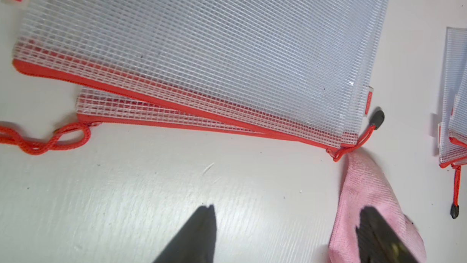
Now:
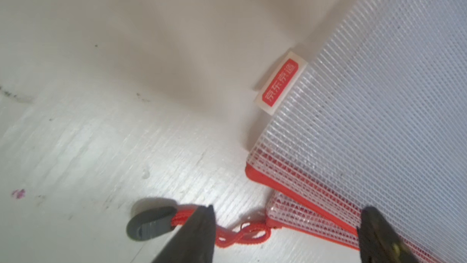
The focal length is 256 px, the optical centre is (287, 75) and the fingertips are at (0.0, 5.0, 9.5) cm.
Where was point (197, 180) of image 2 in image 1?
out of view
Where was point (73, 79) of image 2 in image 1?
out of view
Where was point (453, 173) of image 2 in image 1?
[280, 41]
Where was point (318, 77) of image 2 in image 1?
out of view
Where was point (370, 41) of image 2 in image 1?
out of view
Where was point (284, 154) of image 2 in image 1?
[61, 45]
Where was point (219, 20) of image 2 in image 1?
out of view
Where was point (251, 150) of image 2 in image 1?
[16, 46]
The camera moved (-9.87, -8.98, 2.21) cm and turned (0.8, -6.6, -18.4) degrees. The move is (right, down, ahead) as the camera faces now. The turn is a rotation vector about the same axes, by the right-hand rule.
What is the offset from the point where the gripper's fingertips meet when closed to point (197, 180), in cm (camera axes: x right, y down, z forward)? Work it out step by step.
Match in image 1: out of view, so can't triangulate
Depth ~ 13.1 cm
Right of the camera ~ -4.6 cm
Down from the camera ~ 5.1 cm
Offset = (right, down, depth) - fingertips = (-4.6, 5.1, 13.1) - (0.0, 5.0, 9.5) = (-4.6, 0.1, 3.6) cm
Would the fingertips close on that exact spot? no
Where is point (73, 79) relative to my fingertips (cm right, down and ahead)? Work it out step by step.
Match in image 1: out of view, so can't triangulate
Depth ~ 10.2 cm
Right of the camera = (x - centre x) * depth / focal length = (73 - 287) * 10.2 / 256 = -8.5 cm
Down from the camera = (y - centre y) * depth / focal length = (79 - 75) * 10.2 / 256 = 0.2 cm
Offset = (right, down, depth) - fingertips = (-8.5, 0.2, 10.2) - (0.0, 5.0, 9.5) = (-8.5, -4.8, 0.7) cm
Would the fingertips close on that exact spot? no
